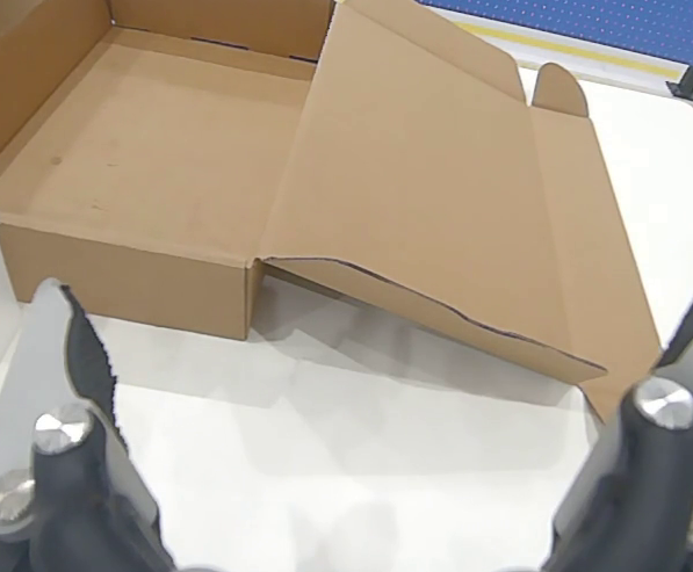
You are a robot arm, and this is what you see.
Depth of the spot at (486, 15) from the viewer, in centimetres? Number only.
227.0
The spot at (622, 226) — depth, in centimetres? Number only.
42.6
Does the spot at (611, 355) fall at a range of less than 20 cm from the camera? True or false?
false
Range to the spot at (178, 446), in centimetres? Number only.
28.0
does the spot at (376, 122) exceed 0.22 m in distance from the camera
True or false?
true
